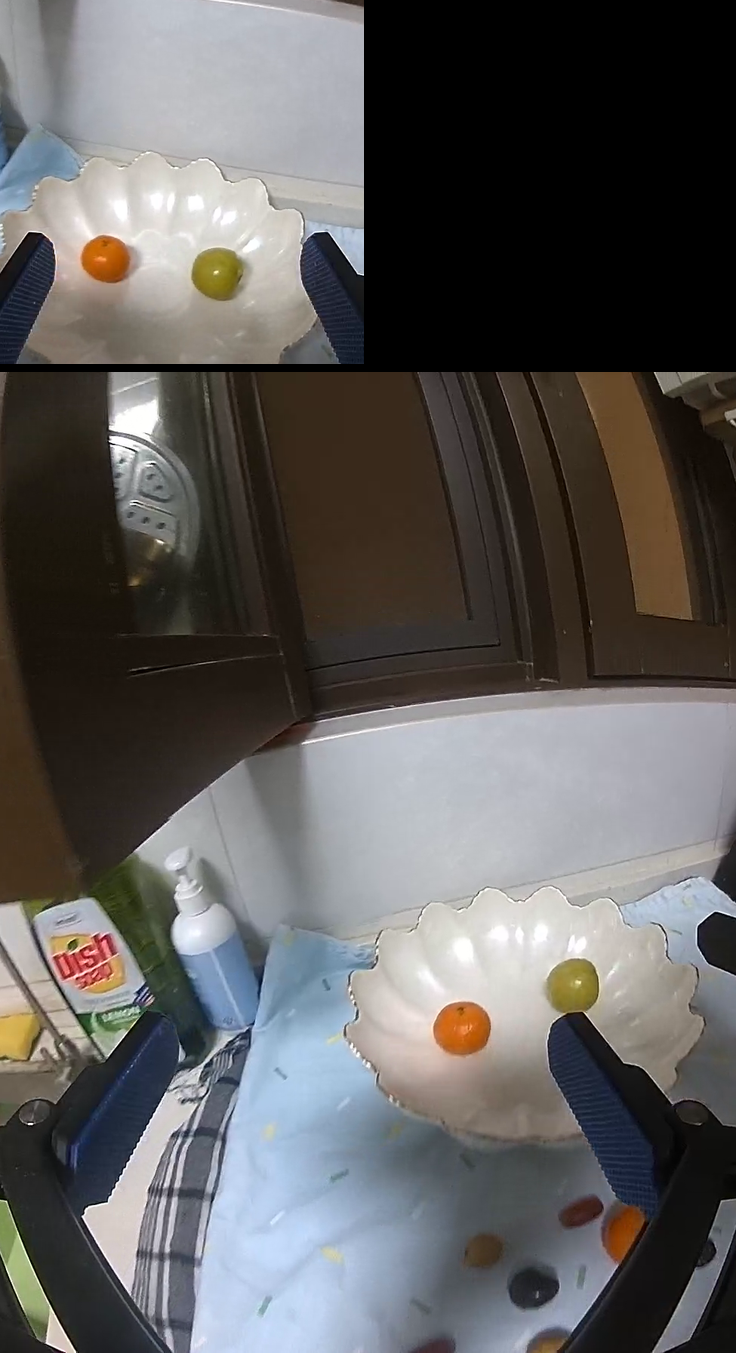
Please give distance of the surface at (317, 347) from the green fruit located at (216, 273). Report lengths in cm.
11.7 cm
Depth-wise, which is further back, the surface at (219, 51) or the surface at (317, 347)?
the surface at (219, 51)
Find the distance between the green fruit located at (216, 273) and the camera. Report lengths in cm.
33.8 cm
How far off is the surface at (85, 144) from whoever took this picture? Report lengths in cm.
47.2 cm
